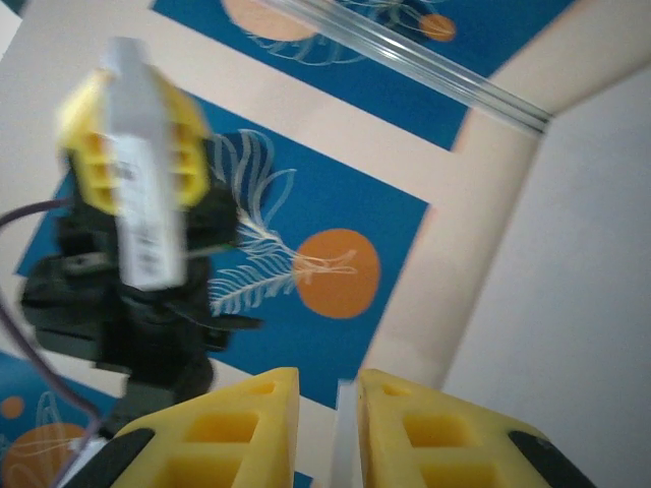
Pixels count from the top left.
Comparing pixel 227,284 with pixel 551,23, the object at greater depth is pixel 227,284.
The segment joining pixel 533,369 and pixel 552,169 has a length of 33.4 cm.
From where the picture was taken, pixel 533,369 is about 48.5 cm away.
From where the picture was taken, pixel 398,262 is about 74.2 cm away.
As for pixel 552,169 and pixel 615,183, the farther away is pixel 552,169.
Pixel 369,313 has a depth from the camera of 73.0 cm.
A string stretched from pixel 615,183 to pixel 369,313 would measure 41.9 cm.
